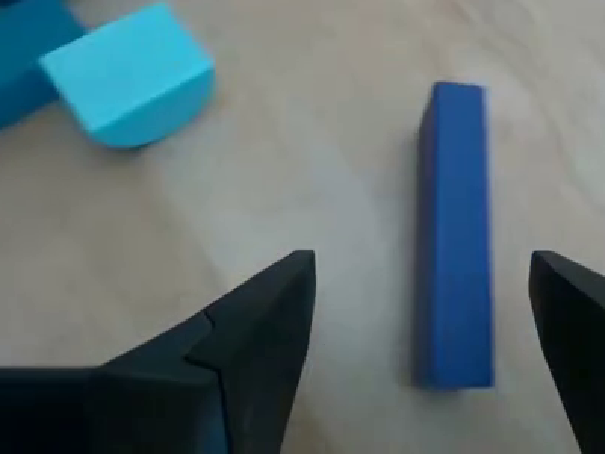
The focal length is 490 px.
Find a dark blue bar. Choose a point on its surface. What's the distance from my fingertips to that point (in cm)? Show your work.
Where the fingertips would meet: at (425, 269), depth ≈ 10.9 cm
Dark blue bar: at (457, 233), depth ≈ 11.5 cm
Ahead = object depth − fingertip depth = 11.5 − 10.9 = 0.6 cm
Right of the fingertips ≈ 0.8 cm
Down from the fingertips ≈ -0.7 cm
Distance = √(ahead² + right² + down²) = √(0.6² + 0.8² + (-0.7)²) = 1.2 cm
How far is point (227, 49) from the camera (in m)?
0.15
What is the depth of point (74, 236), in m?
0.13
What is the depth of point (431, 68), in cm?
16.0
